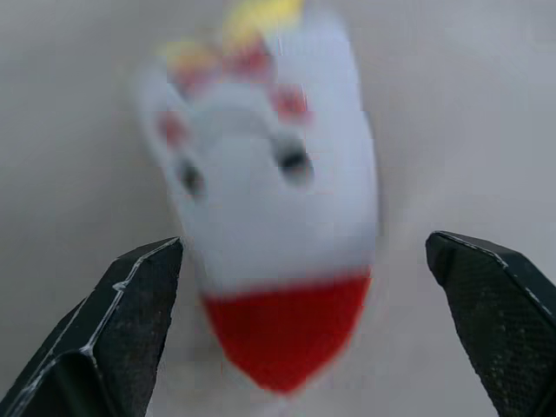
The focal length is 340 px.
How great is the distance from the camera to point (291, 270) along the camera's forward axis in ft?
0.284

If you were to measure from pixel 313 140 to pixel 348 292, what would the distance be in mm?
43

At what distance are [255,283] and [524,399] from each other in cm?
6.0

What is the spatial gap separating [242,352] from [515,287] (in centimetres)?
6.6

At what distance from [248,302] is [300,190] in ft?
0.105

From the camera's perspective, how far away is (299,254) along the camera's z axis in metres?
0.086

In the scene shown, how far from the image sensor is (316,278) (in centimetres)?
8.8

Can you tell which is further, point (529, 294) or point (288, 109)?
point (288, 109)

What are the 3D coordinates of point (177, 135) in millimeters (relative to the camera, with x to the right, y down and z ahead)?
(-29, -22, 104)

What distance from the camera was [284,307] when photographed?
0.088 metres

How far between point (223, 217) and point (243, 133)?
0.080 ft

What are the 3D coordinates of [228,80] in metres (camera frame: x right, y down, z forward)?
(-0.013, -0.038, 0.102)

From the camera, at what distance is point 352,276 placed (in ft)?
0.305

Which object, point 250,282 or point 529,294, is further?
point 250,282

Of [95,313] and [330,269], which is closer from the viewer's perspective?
[95,313]

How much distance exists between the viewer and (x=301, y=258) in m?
0.087

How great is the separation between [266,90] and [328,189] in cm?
3.4

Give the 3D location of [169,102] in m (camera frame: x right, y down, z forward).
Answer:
(-0.031, -0.032, 0.103)

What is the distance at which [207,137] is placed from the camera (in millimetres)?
100

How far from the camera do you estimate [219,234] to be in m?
0.090

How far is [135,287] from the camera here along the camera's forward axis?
0.232ft
